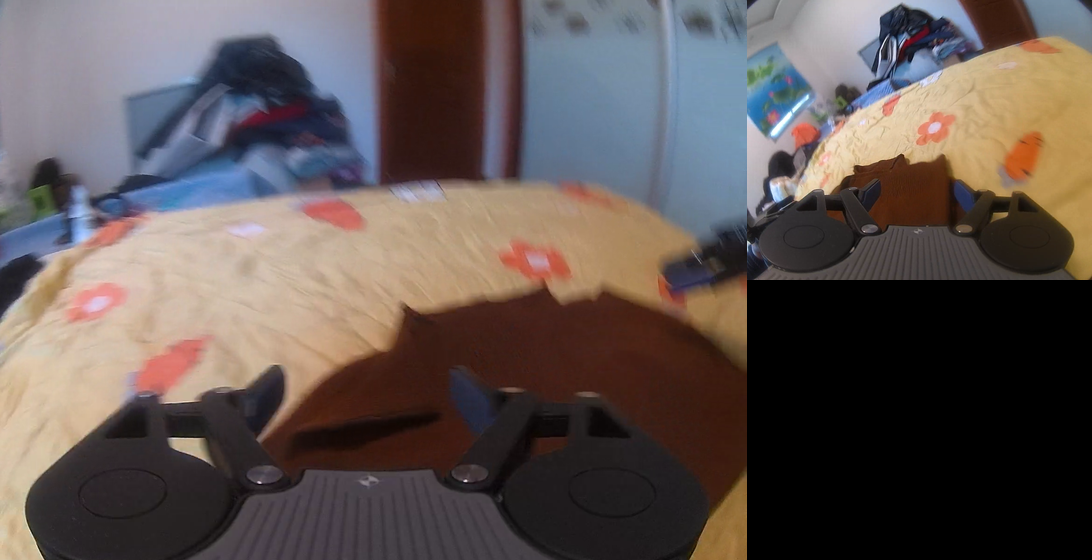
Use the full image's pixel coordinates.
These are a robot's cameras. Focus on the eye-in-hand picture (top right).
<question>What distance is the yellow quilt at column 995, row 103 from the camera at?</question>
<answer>28.6 centimeters</answer>
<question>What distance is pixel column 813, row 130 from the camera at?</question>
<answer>141.2 centimeters</answer>
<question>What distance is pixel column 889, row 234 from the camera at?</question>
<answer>5.4 centimeters</answer>
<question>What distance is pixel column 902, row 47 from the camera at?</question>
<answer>163.5 centimeters</answer>
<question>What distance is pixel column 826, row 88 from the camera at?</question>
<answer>255.8 centimeters</answer>
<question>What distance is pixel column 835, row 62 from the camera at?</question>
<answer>239.1 centimeters</answer>
